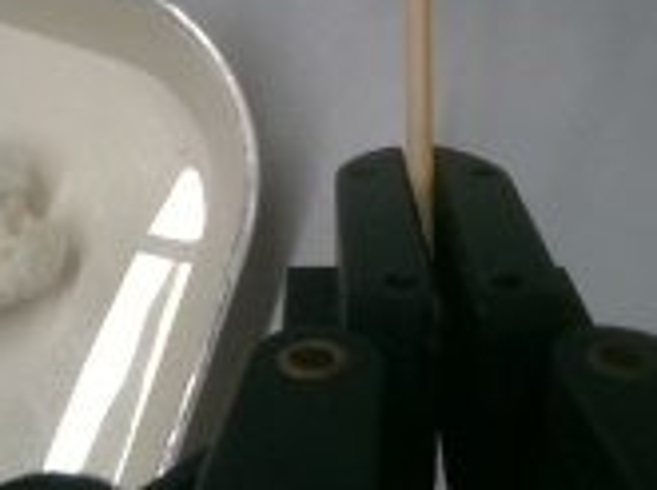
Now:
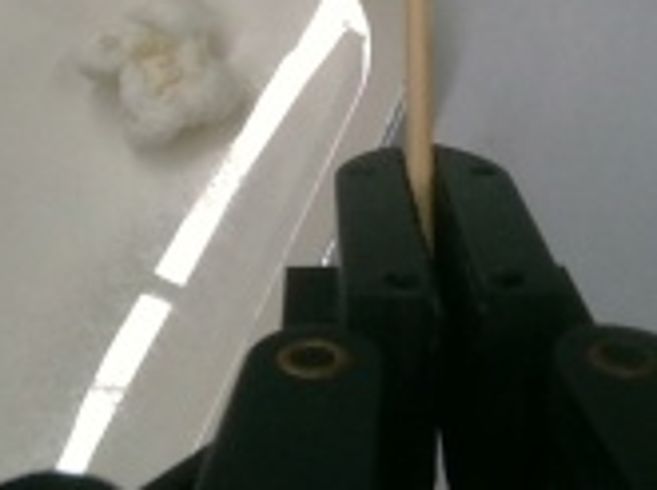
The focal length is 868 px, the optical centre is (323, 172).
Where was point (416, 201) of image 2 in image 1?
on the gripper
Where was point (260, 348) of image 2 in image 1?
on the gripper
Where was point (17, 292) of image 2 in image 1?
out of view
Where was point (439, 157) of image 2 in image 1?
on the gripper
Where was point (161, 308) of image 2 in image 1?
out of view
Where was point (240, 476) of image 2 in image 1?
on the gripper
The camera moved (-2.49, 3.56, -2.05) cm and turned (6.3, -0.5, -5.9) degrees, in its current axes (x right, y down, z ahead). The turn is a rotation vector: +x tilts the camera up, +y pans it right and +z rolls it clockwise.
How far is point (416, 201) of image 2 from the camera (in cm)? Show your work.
In image 1: it moves with the camera, so can't triangulate
Depth ≈ 9.5 cm
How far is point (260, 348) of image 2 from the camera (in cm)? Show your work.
In image 1: it moves with the camera, so can't triangulate
Depth ≈ 7.2 cm
